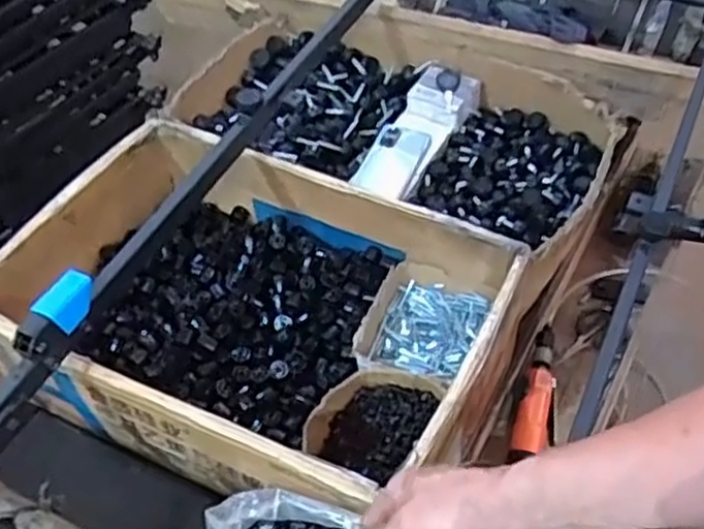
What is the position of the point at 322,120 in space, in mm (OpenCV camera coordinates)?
(-44, -223, 1229)

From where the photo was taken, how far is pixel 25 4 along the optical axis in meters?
2.198

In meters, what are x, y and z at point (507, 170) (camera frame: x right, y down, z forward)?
(0.227, -0.136, 1.122)

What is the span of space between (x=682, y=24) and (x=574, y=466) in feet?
2.724

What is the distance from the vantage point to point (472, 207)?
107.7 cm

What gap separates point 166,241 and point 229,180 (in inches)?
4.74

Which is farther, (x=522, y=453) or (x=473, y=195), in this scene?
(x=473, y=195)

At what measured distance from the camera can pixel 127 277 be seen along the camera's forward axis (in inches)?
40.59

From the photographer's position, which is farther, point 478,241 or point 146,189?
point 146,189

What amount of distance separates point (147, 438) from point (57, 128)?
1.623 m

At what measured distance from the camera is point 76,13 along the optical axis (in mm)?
2142

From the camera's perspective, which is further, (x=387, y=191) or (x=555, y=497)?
(x=387, y=191)

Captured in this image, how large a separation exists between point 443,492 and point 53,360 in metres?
0.405

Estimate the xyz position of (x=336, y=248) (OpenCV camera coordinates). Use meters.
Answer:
(-0.019, -0.021, 1.026)

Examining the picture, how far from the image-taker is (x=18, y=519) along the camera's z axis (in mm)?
667

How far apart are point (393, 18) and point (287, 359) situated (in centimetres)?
59.1

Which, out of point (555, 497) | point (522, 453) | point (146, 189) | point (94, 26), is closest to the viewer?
point (555, 497)

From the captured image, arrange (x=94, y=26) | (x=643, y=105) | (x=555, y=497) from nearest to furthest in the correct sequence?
(x=555, y=497)
(x=643, y=105)
(x=94, y=26)

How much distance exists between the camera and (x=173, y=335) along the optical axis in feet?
3.058

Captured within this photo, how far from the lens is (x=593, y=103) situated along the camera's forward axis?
3.559 feet

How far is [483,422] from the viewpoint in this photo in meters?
0.933

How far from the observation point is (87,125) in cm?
226.7

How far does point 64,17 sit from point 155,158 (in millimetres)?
1342
